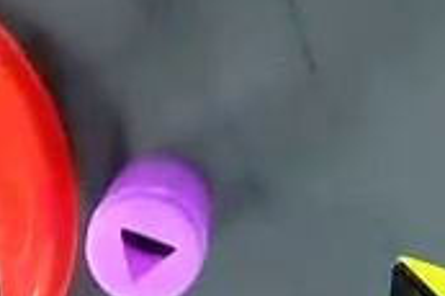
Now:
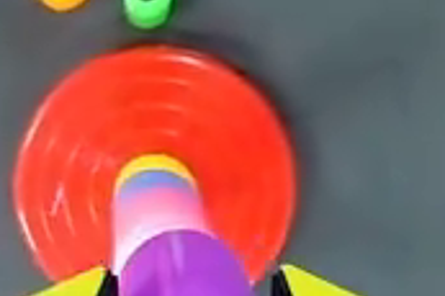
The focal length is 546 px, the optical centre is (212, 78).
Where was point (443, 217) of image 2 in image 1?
[397, 250]
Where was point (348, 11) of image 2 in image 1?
out of view
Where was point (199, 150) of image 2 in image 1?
out of view
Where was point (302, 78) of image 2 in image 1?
out of view
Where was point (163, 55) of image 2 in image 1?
out of view
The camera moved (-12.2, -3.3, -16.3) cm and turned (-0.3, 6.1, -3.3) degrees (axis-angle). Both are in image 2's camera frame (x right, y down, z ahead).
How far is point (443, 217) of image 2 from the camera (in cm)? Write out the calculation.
Match in image 1: (397, 250)
Lens distortion: too large to triangulate
Depth by eye ≈ 35.9 cm
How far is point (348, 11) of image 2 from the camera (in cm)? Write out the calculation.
Match in image 1: out of view, so can't triangulate
Depth by eye ≈ 35.3 cm
